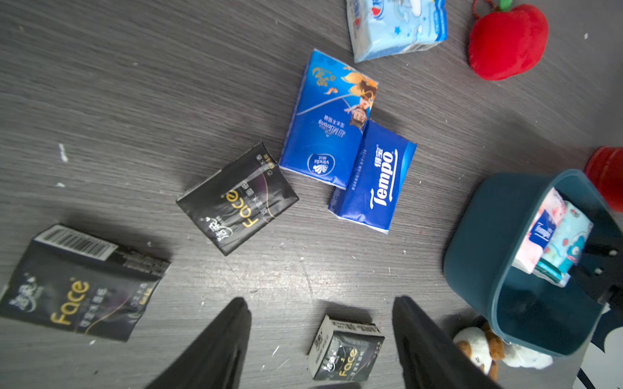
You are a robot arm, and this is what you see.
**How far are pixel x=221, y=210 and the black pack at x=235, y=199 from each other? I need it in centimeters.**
1.1 cm

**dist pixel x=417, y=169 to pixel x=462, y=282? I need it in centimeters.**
11.9 cm

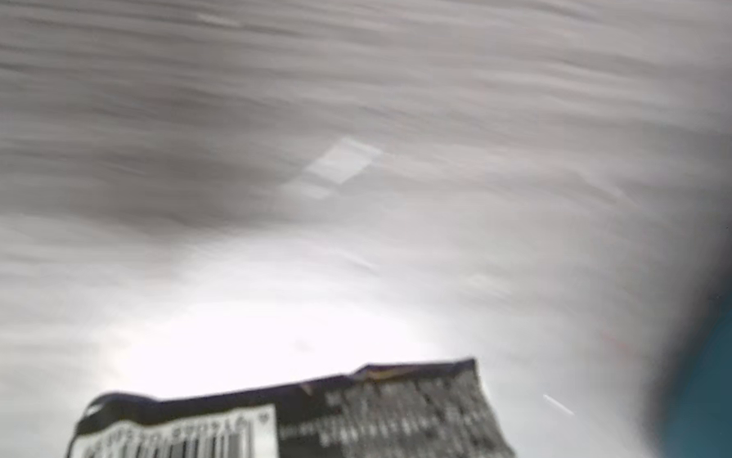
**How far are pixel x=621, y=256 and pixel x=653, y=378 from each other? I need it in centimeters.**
4.9 cm

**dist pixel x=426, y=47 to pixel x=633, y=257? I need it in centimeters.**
9.4 cm

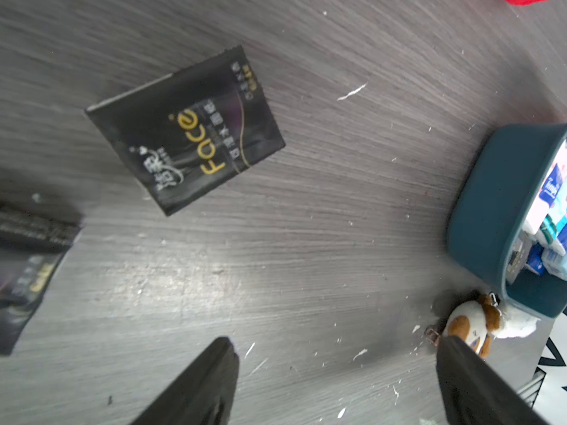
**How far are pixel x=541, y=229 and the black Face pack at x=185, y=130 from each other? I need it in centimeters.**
30.3 cm

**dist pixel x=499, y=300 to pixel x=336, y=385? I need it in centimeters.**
25.5 cm

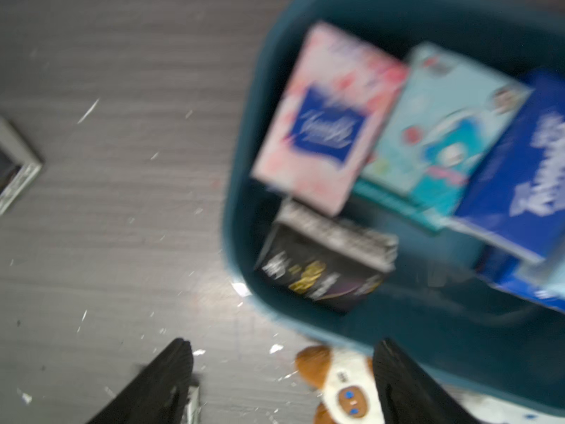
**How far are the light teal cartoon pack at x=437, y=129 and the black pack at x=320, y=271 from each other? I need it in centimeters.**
8.6 cm

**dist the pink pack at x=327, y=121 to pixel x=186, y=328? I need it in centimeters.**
20.7 cm

